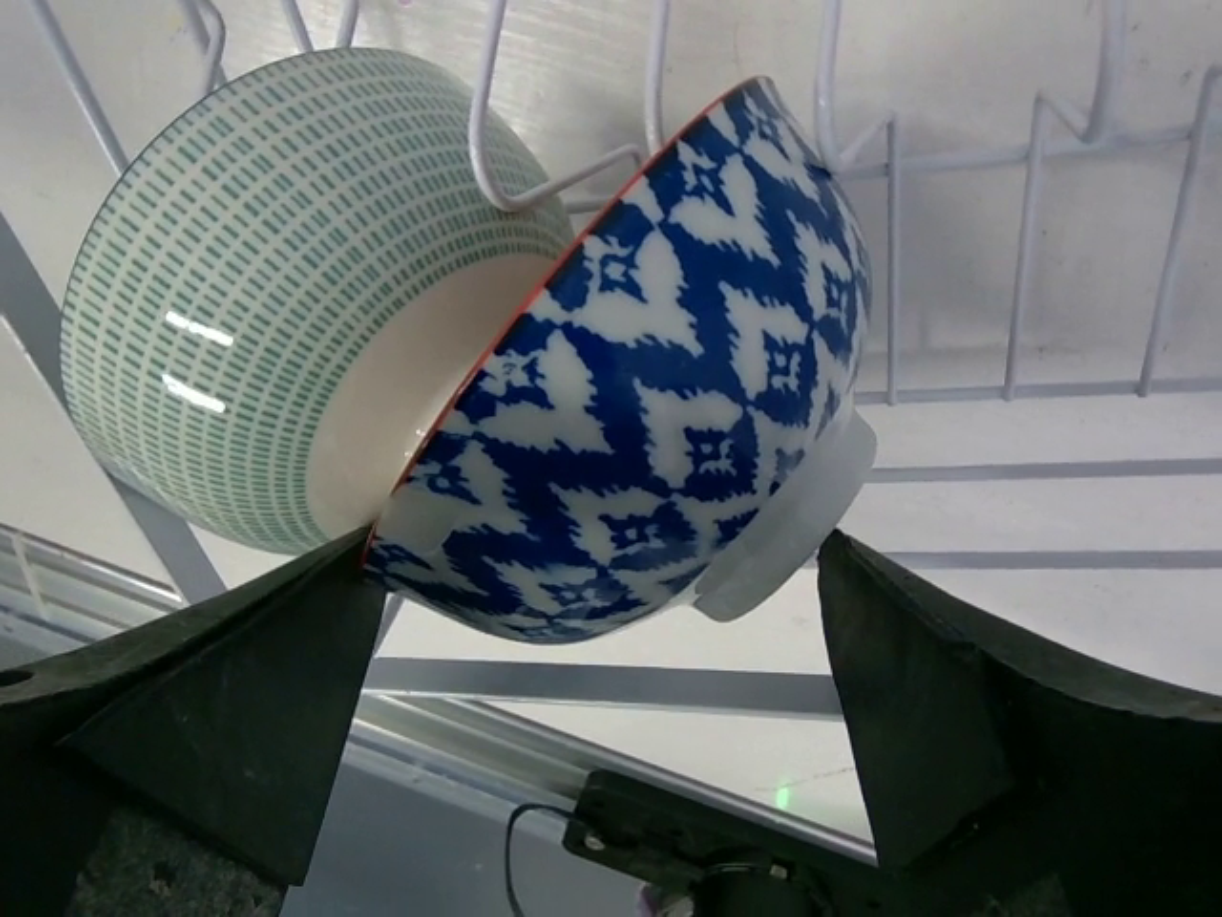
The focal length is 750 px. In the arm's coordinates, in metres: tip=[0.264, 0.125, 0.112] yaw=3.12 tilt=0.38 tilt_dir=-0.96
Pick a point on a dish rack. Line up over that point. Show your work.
Dish rack: at (1093, 134)
Spot straight below the gripper: (599, 547)
Gap right in the picture ≈ 0.096 m
Gap up in the picture ≈ 0.063 m
Picture right, in the arm's axes = (cos(yaw), sin(yaw)) = (cos(3.12), sin(3.12)) = (-1.000, 0.022)
Picture up, in the arm's axes = (-sin(yaw), cos(yaw)) = (-0.022, -1.000)
Move = gap right · picture right + gap up · picture up = 0.096 · (-1.000, 0.022) + 0.063 · (-0.022, -1.000) = (-0.097, -0.061) m
Goal = tip + move = (0.264, 0.125) + (-0.097, -0.061) = (0.167, 0.064) m
Length of the move = √((-0.097)² + (-0.061)²) = 0.115 m
Lined up before the move (within 0.02 m)? 0.115 ≥ 0.02, so no
